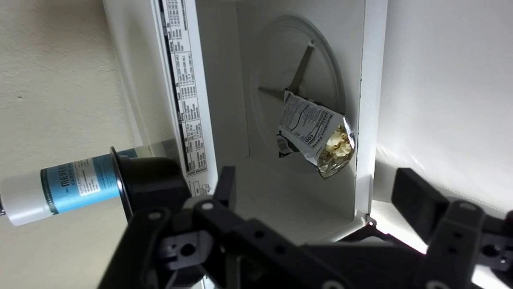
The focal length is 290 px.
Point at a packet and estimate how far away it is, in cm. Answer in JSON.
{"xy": [316, 133], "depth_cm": 40.3}
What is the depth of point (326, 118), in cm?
39.5
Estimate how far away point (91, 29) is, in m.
0.515
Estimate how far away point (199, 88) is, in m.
0.278
